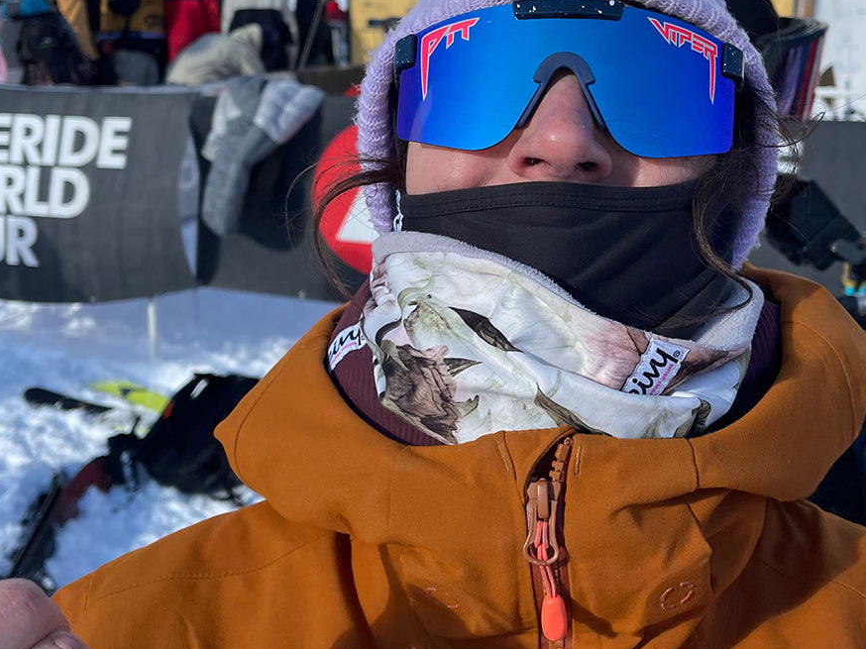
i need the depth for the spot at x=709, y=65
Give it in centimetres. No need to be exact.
about 49 centimetres
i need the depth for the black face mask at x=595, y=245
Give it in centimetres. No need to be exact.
about 46 centimetres
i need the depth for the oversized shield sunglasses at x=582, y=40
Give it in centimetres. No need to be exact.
about 48 centimetres
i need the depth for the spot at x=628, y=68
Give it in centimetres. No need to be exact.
about 48 centimetres
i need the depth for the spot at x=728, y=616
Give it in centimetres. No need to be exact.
about 45 centimetres
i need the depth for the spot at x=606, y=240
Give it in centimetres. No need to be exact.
about 46 centimetres
